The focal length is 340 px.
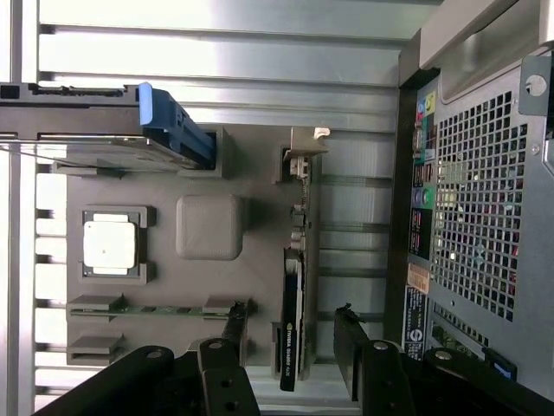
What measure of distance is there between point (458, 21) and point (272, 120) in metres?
0.152

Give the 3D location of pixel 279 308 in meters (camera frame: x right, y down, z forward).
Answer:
(0.002, 0.083, 0.296)

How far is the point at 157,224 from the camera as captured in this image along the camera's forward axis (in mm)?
291

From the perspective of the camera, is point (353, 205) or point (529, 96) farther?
point (353, 205)

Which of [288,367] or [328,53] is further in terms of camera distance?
[328,53]

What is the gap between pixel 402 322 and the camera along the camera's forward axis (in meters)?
0.285

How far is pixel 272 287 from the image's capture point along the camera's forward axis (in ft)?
0.969

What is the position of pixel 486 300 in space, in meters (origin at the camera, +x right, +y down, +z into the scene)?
(0.110, 0.046, 0.176)

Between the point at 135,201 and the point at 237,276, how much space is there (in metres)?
0.108

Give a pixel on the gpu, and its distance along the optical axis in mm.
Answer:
(294, 304), 219 mm

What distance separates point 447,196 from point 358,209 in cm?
8.5

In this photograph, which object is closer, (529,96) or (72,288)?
(529,96)

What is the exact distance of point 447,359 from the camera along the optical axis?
0.311 ft

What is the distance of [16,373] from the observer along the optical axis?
304mm

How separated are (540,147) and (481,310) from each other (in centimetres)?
8.8

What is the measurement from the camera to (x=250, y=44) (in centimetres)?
29.2

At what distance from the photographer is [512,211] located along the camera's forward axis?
0.524ft

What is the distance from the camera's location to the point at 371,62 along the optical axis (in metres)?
0.291
